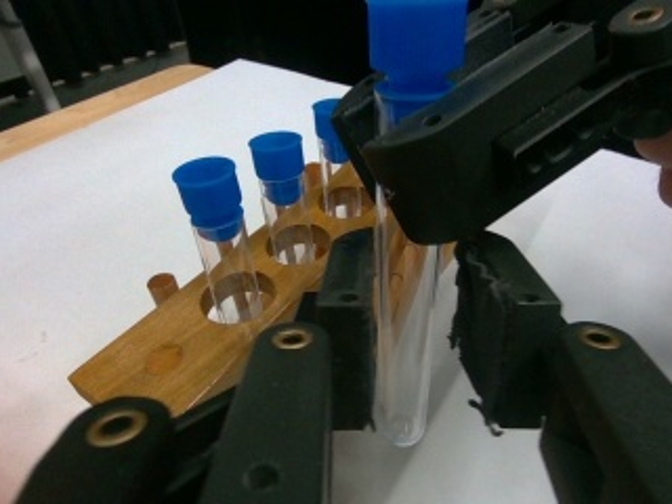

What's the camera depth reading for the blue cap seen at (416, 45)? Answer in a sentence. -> I'd say 6.4cm.
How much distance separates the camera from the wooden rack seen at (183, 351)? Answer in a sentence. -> I'd estimate 13.0cm.
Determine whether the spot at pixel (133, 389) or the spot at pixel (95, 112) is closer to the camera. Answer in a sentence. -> The spot at pixel (133, 389) is the nearer one.
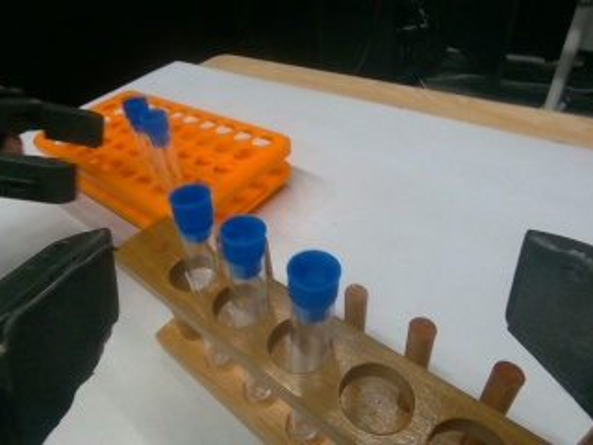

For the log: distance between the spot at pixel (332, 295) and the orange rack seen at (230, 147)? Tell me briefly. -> Best guess: 24.0cm.
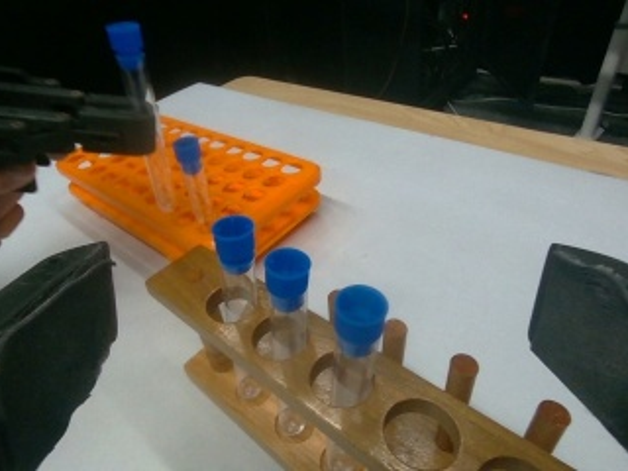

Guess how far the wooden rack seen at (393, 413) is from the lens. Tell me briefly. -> 14.5cm, roughly.
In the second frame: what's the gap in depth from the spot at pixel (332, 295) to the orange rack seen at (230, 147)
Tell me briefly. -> By about 21.4cm.
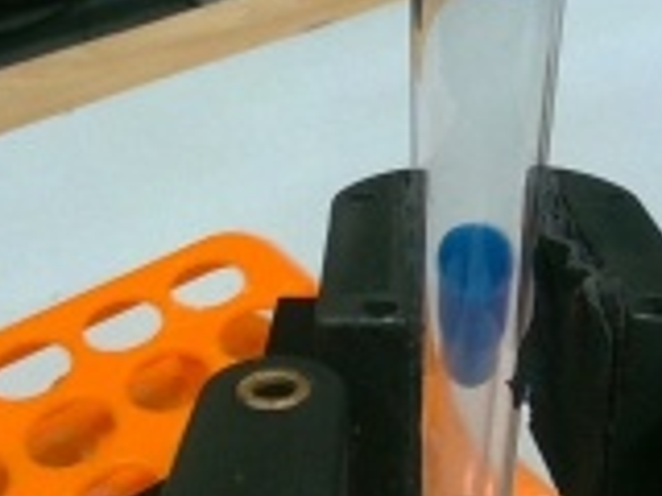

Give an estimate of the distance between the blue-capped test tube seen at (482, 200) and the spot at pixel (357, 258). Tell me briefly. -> Roughly 1.4cm.
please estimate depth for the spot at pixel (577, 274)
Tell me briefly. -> About 8.0cm.
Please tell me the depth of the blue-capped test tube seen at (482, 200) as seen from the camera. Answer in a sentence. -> It's roughly 7.8cm from the lens.
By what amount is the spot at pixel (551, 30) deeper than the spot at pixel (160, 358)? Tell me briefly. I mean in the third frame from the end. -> Looks like 160.8cm.
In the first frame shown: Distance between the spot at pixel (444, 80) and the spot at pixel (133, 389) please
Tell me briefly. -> Straight line: 10.6cm.
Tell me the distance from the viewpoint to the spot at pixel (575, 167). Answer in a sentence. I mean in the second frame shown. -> The camera is 34.2cm from the spot at pixel (575, 167).
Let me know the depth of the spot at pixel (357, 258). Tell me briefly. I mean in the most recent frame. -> Roughly 8.5cm from the viewpoint.
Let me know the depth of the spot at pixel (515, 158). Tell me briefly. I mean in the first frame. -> Depth: 7.5cm.
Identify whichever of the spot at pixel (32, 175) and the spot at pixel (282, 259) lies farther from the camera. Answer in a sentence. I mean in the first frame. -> It would be the spot at pixel (32, 175).
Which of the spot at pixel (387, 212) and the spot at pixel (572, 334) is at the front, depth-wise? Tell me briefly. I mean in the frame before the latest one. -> Looks like the spot at pixel (572, 334).
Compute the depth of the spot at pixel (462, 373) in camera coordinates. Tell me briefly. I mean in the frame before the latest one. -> Estimated at 16.4cm.
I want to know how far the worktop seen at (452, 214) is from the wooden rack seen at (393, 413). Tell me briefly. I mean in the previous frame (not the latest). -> Estimated: 24.1cm.
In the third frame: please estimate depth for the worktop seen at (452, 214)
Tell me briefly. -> Looks like 35.7cm.
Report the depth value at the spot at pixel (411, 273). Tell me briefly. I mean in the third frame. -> Around 31.0cm.
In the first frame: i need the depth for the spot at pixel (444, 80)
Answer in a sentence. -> It's roughly 6.7cm from the lens.
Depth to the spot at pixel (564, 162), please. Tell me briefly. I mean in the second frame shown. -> Close to 34.9cm.
